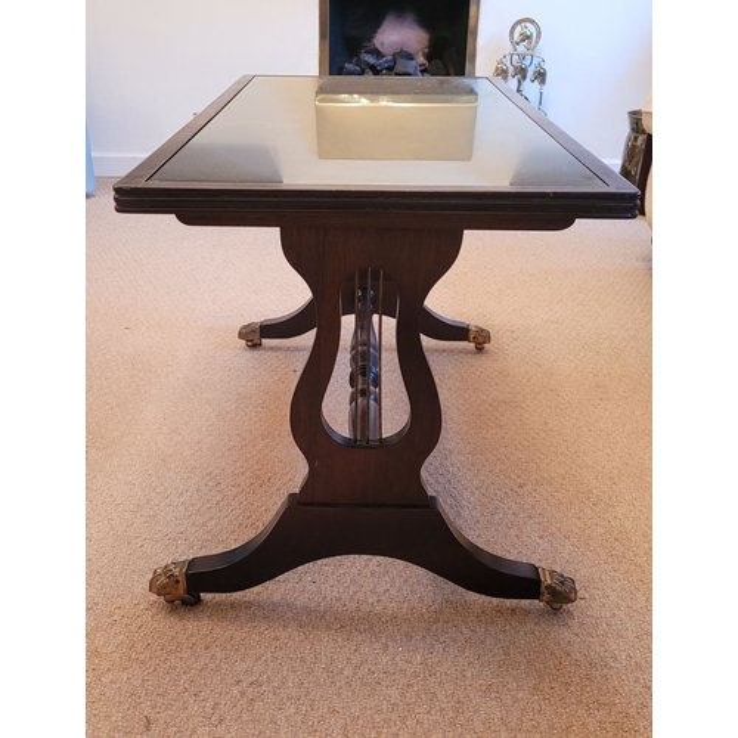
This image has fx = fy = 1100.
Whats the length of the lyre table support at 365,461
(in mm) 324 millimetres
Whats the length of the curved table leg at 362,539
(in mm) 422 millimetres
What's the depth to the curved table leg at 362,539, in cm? 112.2 centimetres
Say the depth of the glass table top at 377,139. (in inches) 43.5 inches
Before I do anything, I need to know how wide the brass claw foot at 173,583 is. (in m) 0.045 metres
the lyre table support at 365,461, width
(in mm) 149 millimetres
